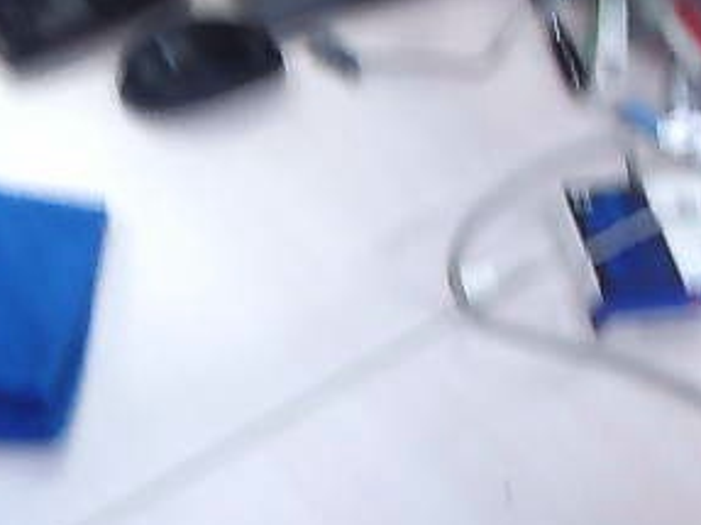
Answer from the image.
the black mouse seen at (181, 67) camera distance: 680 mm
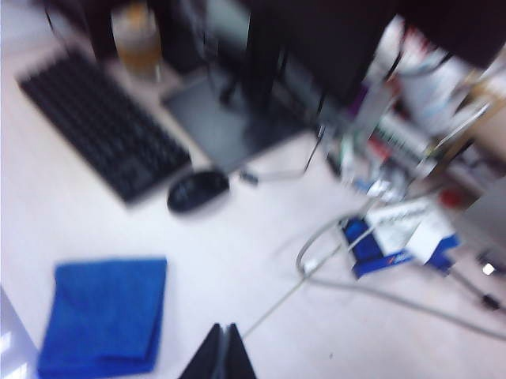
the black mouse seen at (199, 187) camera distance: 595 mm
